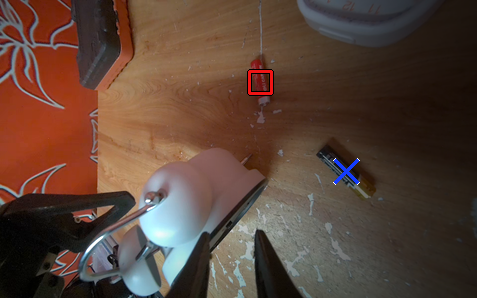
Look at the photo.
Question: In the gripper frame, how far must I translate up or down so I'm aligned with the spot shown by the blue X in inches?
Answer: 0.3 inches up

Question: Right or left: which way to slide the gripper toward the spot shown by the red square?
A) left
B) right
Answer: B) right

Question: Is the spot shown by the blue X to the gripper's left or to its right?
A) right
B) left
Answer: A) right

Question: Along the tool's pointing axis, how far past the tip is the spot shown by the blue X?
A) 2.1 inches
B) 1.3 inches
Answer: A) 2.1 inches

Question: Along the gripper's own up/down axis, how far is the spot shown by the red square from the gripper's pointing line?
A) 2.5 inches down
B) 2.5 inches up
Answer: B) 2.5 inches up

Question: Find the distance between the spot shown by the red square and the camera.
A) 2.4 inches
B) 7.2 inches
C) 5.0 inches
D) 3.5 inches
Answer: B) 7.2 inches

